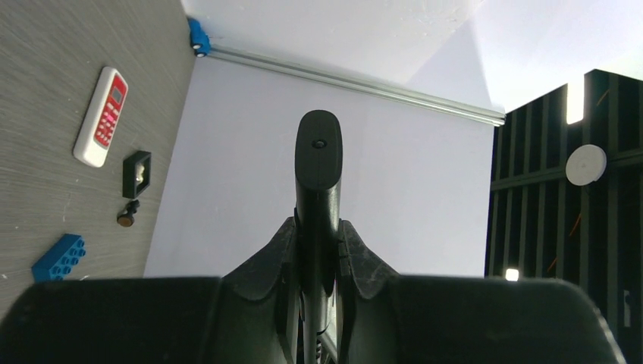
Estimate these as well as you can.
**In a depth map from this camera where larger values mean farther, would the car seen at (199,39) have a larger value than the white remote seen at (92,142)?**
yes

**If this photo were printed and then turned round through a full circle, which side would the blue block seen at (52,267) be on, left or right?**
left

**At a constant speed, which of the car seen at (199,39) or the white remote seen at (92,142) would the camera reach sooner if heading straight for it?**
the white remote

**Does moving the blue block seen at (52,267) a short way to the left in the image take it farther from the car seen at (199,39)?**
yes

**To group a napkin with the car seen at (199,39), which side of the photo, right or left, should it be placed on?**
left

